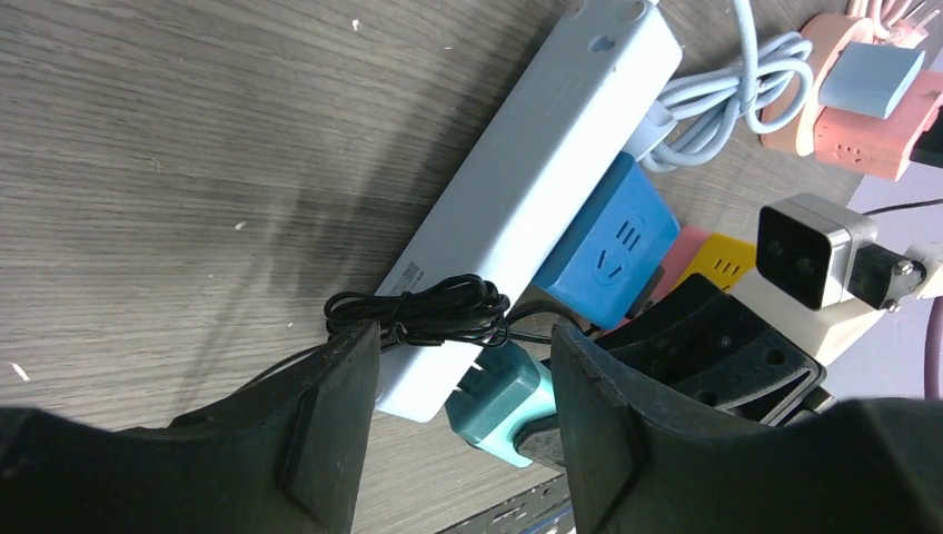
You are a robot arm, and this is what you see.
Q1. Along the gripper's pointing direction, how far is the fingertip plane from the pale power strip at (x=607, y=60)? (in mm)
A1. 77

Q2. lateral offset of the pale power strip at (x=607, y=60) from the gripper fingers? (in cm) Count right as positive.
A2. 4.9

